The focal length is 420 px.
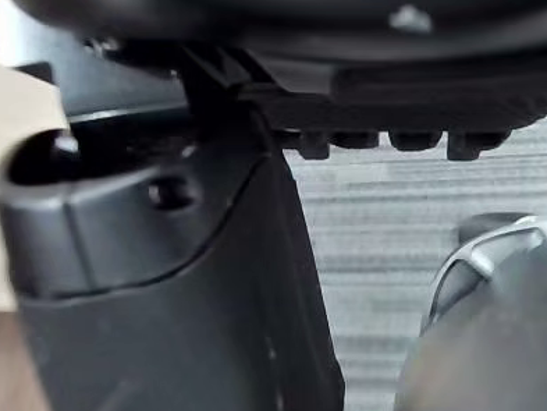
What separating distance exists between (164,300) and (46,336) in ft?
0.047

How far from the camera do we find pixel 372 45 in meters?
0.052

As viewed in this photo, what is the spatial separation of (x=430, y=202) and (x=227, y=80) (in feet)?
1.739

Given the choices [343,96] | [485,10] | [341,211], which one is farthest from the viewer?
[341,211]

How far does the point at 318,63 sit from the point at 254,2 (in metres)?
0.013

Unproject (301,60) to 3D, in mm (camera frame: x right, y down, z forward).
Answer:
(4, -19, 57)

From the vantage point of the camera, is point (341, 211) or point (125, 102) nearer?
point (125, 102)

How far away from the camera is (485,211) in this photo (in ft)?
1.696

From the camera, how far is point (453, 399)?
0.309 feet

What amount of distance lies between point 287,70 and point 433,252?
52.0 centimetres

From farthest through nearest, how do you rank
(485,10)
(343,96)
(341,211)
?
(341,211)
(343,96)
(485,10)

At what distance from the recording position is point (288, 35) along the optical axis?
52 millimetres

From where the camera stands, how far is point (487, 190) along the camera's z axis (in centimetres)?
52.2

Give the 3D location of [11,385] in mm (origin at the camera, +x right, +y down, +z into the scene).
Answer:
(-363, 255, 646)

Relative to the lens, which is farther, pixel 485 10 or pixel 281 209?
pixel 281 209

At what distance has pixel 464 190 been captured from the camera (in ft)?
1.750

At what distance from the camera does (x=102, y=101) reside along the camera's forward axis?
0.059 meters

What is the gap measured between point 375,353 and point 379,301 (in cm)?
6.8

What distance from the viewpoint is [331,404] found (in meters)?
0.078

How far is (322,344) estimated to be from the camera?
7.8cm

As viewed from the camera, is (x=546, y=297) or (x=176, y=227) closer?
(x=176, y=227)

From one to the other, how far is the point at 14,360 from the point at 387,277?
540 millimetres

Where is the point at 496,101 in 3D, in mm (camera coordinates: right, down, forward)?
(36, -17, 64)
